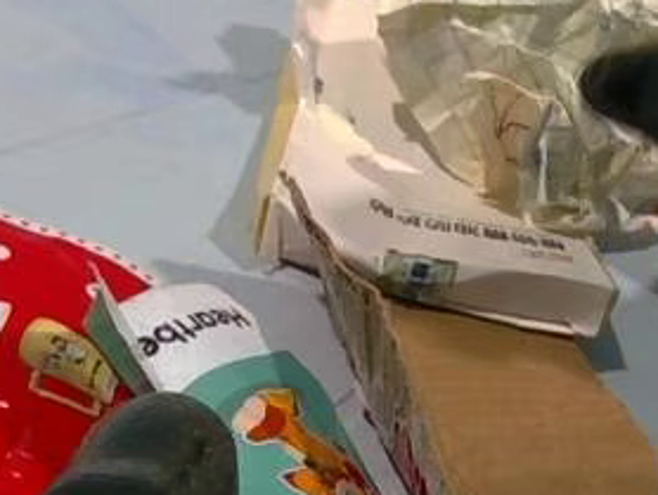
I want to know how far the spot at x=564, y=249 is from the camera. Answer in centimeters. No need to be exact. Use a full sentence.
The spot at x=564, y=249 lies at roughly 27 cm from the camera.
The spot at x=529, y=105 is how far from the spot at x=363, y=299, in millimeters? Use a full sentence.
A string stretched from the spot at x=363, y=299 to the spot at x=529, y=105 would measure 93 mm.
